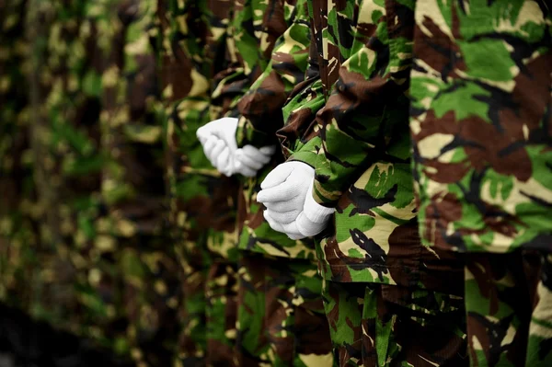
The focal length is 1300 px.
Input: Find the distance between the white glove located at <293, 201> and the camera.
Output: 1.70 m
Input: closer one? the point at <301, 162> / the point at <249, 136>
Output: The point at <301, 162>
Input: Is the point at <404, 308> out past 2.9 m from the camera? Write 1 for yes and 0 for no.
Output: 0
